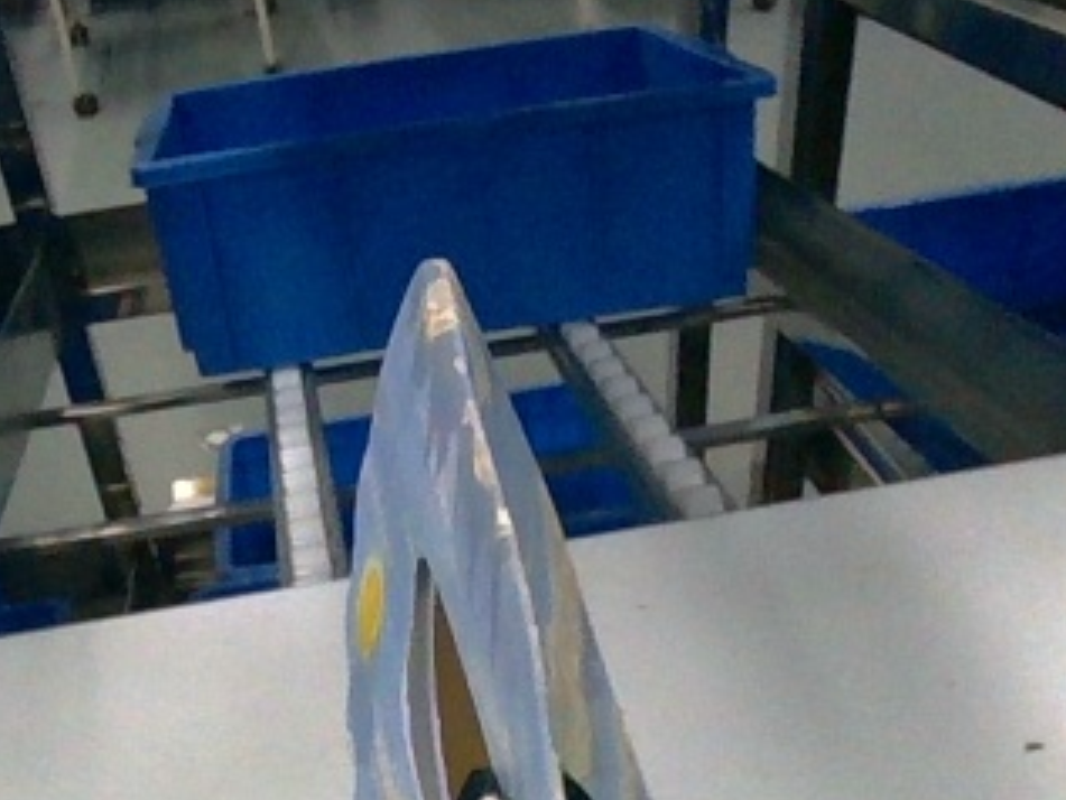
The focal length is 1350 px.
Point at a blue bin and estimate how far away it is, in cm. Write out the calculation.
Position in the image: (317, 240)
Opposite edges: (159, 239), (751, 149)
Size in pixels = √((751 − 159)² + (239 − 149)²) = 599 px
Physical size ≈ 44.3 cm
Distance = focal length × physical size ÷ size in pixels = 1350 × 44.3 ÷ 599 = 99.8 cm
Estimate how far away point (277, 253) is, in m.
1.008
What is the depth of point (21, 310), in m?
1.137
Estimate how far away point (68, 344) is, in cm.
134.9
